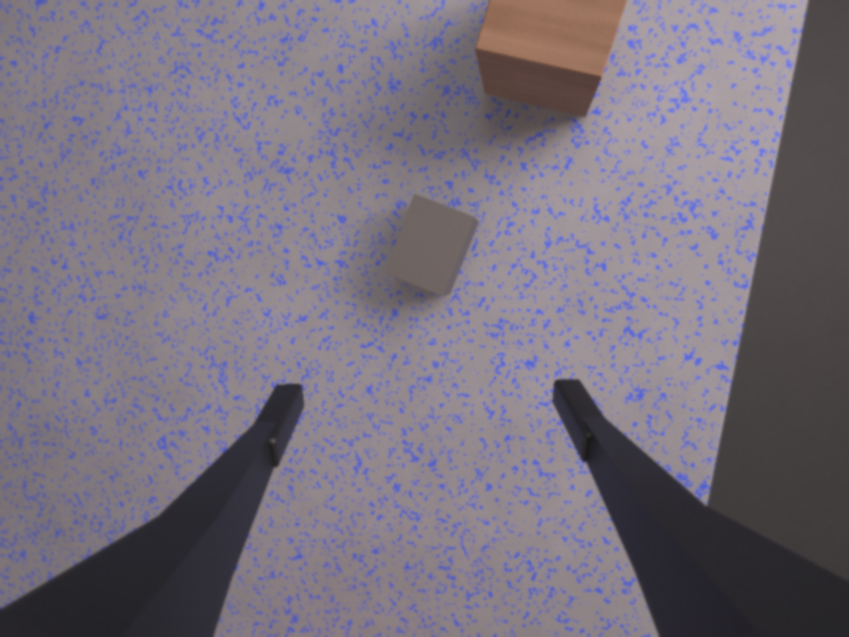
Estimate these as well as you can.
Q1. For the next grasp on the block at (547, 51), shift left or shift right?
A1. right

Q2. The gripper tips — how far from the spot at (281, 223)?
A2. 0.224 m

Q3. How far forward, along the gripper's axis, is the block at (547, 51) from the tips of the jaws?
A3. 0.136 m

